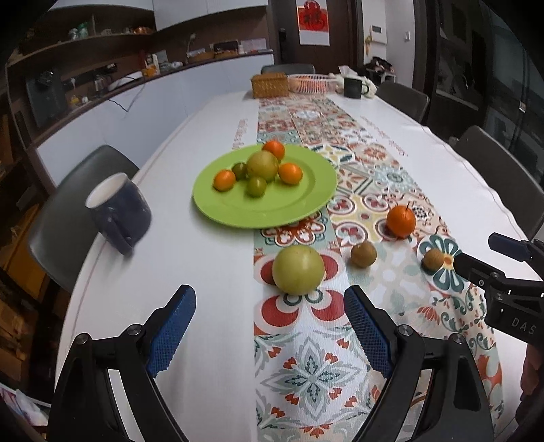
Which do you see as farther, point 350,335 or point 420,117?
point 420,117

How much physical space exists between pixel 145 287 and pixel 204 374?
0.129 metres

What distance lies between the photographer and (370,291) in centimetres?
19.1

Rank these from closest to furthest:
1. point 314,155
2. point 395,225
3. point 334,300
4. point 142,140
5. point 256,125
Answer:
point 334,300 < point 395,225 < point 314,155 < point 256,125 < point 142,140

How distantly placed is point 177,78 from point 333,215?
6.512 ft

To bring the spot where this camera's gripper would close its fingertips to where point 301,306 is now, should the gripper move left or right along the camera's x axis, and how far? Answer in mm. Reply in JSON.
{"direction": "right", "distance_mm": 31}

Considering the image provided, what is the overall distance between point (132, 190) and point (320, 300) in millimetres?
274

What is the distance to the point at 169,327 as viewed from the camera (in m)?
0.077

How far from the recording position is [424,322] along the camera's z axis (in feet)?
0.514

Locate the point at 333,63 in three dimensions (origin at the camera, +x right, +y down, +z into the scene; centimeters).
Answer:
(71.5, -187.3, 170.2)

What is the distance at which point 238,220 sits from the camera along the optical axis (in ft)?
0.828

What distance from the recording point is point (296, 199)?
0.935 ft

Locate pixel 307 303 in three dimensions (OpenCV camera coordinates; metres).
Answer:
(0.037, 0.070, 0.193)

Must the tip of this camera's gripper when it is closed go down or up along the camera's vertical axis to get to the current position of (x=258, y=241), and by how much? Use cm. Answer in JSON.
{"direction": "up", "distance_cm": 2.2}

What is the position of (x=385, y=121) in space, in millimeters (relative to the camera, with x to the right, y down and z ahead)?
(374, -354, 532)

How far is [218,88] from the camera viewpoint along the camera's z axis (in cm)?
156.1

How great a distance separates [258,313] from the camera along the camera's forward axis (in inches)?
7.50

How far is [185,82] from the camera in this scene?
146.3 cm

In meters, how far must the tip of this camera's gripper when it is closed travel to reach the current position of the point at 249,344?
0.081

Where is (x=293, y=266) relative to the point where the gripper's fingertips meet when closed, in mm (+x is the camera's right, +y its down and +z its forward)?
(20, -5, 45)

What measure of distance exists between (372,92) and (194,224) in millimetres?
998

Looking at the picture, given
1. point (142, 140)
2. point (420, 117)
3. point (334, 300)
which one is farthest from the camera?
point (142, 140)

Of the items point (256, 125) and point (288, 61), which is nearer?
point (256, 125)

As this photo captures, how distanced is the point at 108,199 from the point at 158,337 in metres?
0.229

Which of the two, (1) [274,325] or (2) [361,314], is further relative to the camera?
(1) [274,325]

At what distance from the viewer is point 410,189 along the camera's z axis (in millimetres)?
295

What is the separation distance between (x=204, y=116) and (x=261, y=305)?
725 mm
